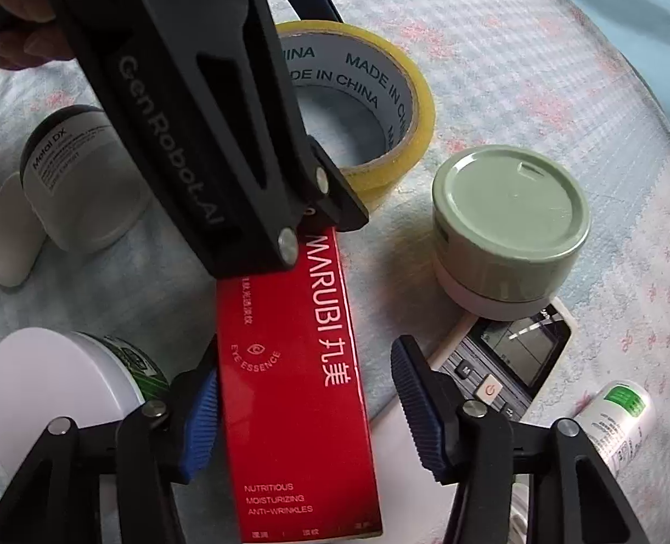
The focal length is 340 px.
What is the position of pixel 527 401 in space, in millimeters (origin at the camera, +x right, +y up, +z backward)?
(89, -59, -128)

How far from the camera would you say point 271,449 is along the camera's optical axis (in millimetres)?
87

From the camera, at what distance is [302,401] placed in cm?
9.1

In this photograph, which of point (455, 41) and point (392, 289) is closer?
point (392, 289)

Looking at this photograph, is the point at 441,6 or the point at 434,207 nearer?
the point at 434,207

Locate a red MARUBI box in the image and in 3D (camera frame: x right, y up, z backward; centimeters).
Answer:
(300, 377), at (-1.0, -3.0, -9.4)

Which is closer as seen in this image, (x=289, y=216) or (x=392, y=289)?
(x=289, y=216)

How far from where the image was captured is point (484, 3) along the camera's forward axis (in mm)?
214

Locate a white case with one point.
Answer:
(9,239)

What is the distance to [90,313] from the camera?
0.121 metres

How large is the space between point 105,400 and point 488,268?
0.127 metres

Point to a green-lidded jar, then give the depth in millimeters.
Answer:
[508, 223], 108 millimeters

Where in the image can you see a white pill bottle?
[613, 420]

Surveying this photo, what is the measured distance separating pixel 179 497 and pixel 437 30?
1.029 feet

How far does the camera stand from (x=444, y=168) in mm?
129

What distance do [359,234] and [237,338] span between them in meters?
0.074

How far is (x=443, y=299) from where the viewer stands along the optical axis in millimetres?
147

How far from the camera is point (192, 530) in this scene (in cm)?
10.7

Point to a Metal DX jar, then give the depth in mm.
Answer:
(80, 179), 94 mm

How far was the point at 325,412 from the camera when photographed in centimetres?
9.0

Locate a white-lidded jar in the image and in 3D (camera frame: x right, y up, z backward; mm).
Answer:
[53,387], at (-81, -35, -68)

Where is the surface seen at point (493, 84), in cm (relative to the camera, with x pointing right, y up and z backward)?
(10.9, 12.4, -18.4)
